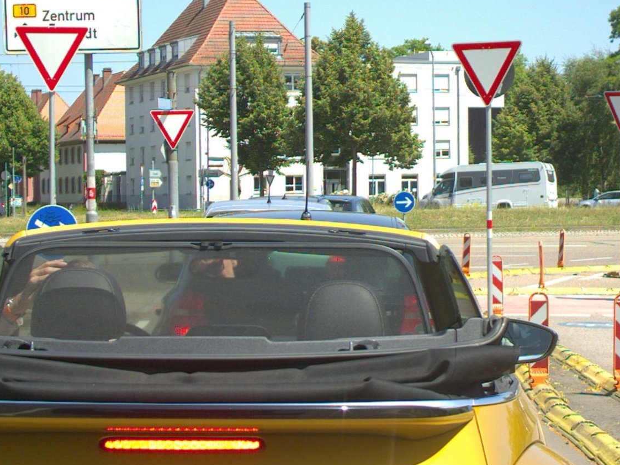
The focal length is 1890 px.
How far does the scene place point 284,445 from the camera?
3339 millimetres

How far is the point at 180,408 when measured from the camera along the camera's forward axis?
373 centimetres

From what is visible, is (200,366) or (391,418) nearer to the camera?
(391,418)

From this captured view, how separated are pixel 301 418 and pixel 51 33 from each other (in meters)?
18.0

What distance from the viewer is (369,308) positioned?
4.63 m

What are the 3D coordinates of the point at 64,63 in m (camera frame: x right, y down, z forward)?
(-2.76, -1.89, 21.29)

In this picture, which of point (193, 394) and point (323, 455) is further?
point (193, 394)

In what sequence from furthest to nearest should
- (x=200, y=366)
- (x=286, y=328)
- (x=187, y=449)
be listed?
1. (x=286, y=328)
2. (x=200, y=366)
3. (x=187, y=449)

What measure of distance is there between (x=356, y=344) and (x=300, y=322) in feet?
0.50

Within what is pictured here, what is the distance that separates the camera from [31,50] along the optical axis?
2534 centimetres

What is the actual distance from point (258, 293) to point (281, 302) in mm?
62

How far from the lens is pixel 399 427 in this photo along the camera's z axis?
367cm

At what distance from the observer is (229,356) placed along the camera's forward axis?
15.2ft

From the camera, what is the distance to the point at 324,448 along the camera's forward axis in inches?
133

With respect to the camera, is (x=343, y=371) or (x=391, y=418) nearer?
(x=391, y=418)

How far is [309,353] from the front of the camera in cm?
465

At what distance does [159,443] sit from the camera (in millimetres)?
3496

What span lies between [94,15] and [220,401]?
22195 mm

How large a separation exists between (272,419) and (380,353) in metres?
1.05

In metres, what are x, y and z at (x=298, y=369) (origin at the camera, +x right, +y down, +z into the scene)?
(-0.02, 0.27, 3.82)

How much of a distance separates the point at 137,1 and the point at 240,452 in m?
22.5

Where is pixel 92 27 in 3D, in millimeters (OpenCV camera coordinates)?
(-2926, -2745, 25467)

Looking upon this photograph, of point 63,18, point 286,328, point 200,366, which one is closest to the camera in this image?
point 200,366
